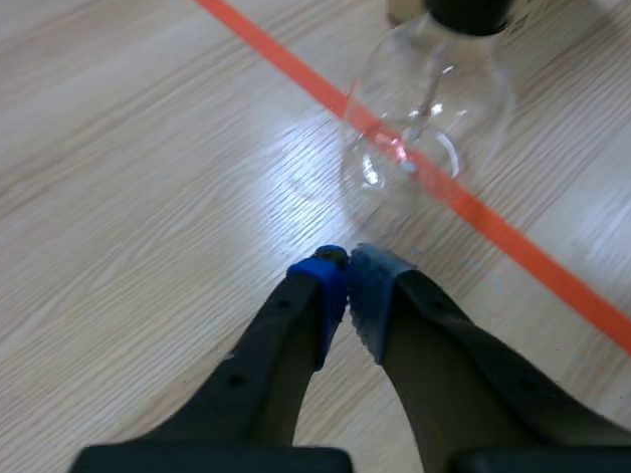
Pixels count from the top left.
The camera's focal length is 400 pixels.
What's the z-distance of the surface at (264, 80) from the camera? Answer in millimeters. 310 millimeters.
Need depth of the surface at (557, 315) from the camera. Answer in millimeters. 235 millimeters.
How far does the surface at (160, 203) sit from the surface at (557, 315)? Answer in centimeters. 25.9 centimeters.
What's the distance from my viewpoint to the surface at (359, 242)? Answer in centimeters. 25.3 centimeters.
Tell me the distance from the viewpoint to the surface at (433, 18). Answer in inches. 6.8 inches.
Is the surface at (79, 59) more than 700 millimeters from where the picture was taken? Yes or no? No.
